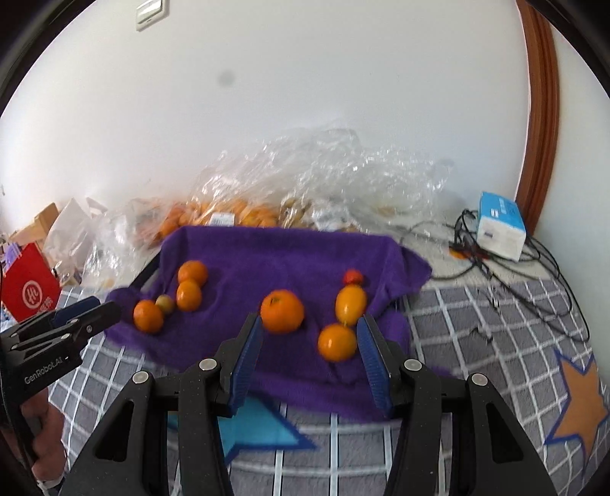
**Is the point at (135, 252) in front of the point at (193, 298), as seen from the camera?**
no

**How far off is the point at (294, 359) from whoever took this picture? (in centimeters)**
20.1 cm

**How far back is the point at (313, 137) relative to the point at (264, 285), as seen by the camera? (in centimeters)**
8.9 cm

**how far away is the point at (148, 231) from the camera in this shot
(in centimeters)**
33.6 cm

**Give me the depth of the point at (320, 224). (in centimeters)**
32.8 cm

